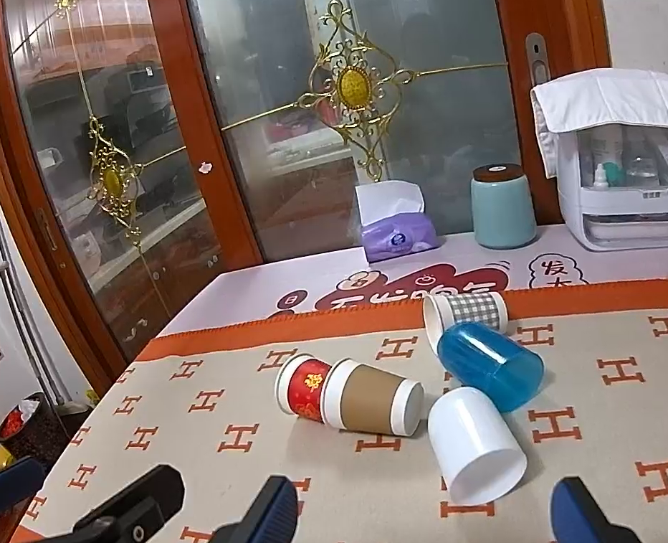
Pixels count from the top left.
**Question:** Order the brown paper cup at pixel (374, 406) and the white cup at pixel (474, 445) by distance to the camera: which is closest?
**Answer:** white cup

**Question:** Depth reading at the red paper cup at pixel (302, 386) in centimetres? Just the number.
**Answer:** 43.2

**Question:** Which is nearest the camera out of the blue cup at pixel (491, 365) and the checked paper cup at pixel (464, 313)?
**Answer:** blue cup

**Question:** quick q: pixel (496, 191) under 30 cm from the cam? Answer yes or no.
**Answer:** No

**Question:** Which is the closer of the two, pixel (282, 131) or pixel (507, 467)?
**Answer:** pixel (507, 467)

**Question:** What is the depth value of pixel (139, 298) in centimetres? Just the number.
**Answer:** 143.3

